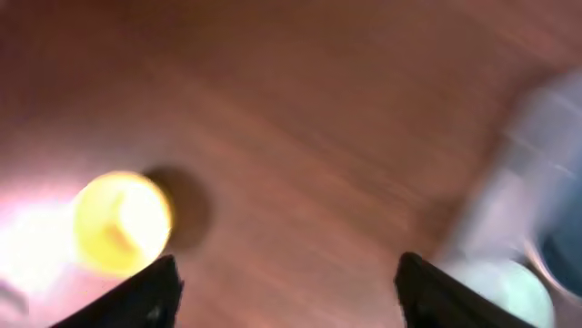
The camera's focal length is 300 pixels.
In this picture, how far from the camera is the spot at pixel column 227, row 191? The camera is 39.6 cm from the spot at pixel column 227, row 191.
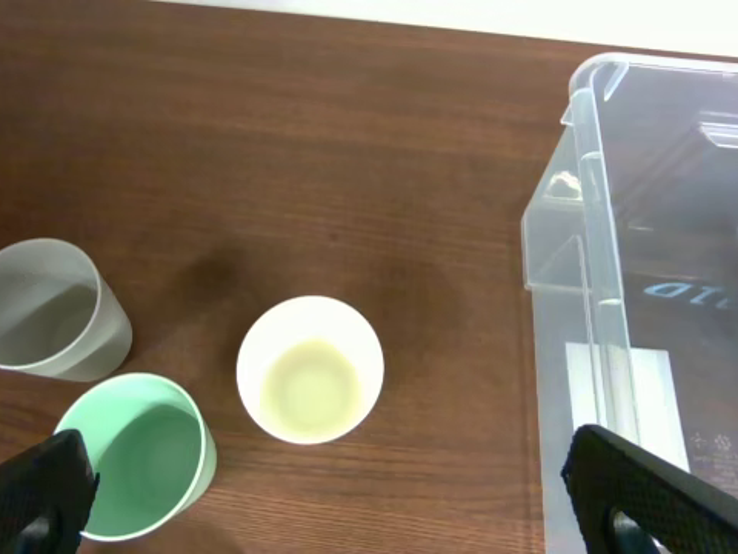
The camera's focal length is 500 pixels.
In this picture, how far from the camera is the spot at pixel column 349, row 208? The camera is 40.1 cm from the spot at pixel column 349, row 208.
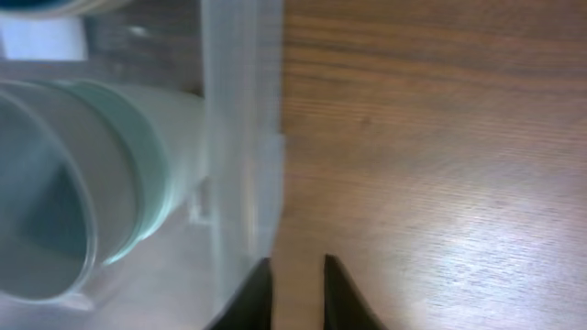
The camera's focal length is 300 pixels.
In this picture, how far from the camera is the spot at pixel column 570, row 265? The camera is 19.7 cm from the spot at pixel column 570, row 265.
